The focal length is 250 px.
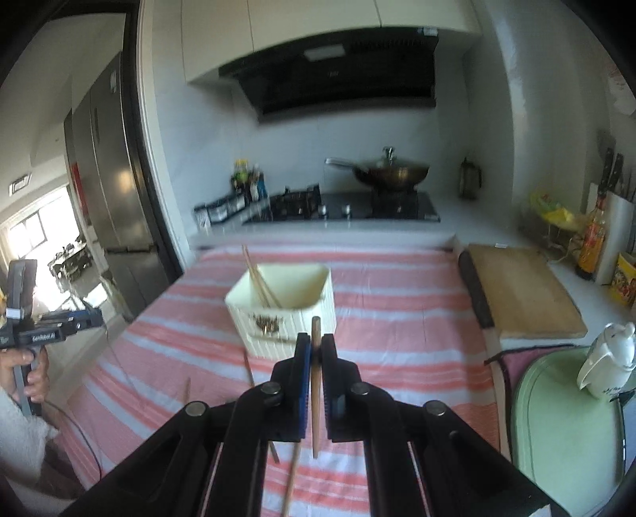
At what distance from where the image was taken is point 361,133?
1.059 m

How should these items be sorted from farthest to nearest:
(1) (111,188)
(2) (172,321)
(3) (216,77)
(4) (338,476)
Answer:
(1) (111,188), (3) (216,77), (2) (172,321), (4) (338,476)

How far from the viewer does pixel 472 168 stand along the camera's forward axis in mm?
847

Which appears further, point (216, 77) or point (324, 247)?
point (216, 77)

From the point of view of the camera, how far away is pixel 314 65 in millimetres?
762

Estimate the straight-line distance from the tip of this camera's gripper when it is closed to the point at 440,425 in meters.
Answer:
0.084

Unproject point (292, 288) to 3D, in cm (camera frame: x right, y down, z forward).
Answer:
(-4.2, 2.7, 46.6)

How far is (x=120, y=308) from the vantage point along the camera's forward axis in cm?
172.9

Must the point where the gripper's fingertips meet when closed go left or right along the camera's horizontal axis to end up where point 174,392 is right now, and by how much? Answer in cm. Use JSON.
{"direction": "left", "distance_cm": 26.1}

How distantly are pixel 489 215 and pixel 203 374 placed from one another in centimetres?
103.6

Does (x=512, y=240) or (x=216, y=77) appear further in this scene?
(x=216, y=77)

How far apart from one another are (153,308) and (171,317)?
0.375ft

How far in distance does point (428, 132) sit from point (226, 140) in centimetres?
105.6

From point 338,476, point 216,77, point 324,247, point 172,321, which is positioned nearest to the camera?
point 338,476

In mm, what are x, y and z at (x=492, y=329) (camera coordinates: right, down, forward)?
(297, 92, 322)

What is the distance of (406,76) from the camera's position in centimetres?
72.0

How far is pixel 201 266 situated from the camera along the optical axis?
2.640 ft

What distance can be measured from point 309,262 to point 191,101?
97.6 centimetres

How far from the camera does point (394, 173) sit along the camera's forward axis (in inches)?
30.61

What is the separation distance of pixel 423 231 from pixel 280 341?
0.529m

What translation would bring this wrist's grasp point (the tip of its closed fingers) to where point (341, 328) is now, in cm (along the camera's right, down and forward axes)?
(5.2, 6.7, 33.5)

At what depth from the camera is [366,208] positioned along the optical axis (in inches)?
36.24

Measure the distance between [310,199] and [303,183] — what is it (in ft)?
1.028

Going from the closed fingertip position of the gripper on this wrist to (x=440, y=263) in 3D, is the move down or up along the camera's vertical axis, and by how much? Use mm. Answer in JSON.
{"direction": "up", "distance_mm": 66}

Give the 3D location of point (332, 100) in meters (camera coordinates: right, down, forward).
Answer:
(0.085, -0.798, 0.912)

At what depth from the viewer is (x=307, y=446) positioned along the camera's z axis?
274mm

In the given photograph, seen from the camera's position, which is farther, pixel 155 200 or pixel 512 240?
pixel 155 200
